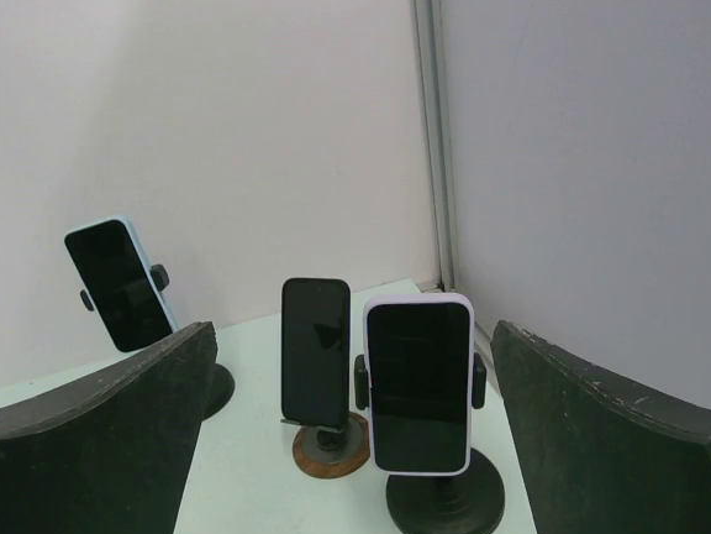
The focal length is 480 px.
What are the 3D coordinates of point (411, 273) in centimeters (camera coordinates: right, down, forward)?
(9.7, 1.2, 83.5)

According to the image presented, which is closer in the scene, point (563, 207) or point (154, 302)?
point (563, 207)

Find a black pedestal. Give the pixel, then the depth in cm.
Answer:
(446, 509), 42.5 cm

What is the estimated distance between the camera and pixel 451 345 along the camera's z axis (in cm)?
31.8

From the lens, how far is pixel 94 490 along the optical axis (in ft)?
0.270

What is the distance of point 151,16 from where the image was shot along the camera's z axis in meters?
0.581

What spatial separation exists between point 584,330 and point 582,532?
17.38 inches

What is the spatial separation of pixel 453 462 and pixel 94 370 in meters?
0.614

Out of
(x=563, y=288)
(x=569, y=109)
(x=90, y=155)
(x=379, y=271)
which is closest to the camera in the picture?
(x=569, y=109)

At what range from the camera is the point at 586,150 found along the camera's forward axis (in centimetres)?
42.1

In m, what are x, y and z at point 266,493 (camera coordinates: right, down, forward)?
(-0.092, 0.234, 0.491)

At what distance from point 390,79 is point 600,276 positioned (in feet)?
1.318

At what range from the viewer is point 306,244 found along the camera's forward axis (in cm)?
76.4

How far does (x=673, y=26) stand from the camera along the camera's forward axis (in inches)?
12.28

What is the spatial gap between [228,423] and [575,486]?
1.815 ft

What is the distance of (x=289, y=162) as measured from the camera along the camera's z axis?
70.0cm

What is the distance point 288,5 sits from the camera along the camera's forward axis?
0.610m
